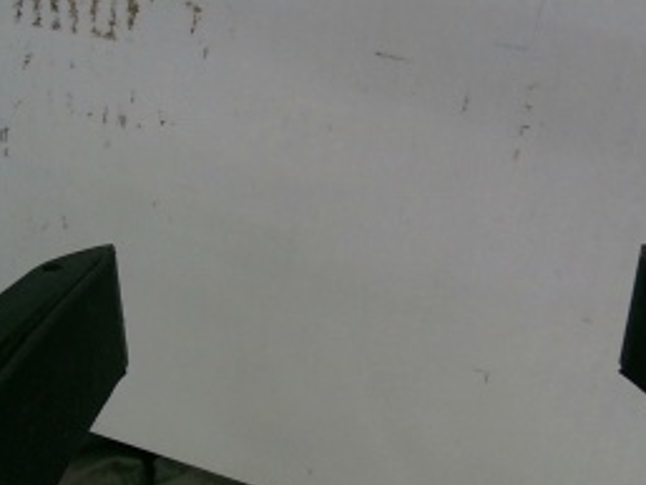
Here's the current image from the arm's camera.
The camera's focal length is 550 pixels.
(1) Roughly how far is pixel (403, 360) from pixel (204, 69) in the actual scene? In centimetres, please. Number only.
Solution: 17.3
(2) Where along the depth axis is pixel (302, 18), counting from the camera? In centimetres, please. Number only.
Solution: 25.0
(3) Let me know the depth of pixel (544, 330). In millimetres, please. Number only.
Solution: 253
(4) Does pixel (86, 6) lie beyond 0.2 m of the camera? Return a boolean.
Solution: true
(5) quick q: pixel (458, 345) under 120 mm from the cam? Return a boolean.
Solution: false
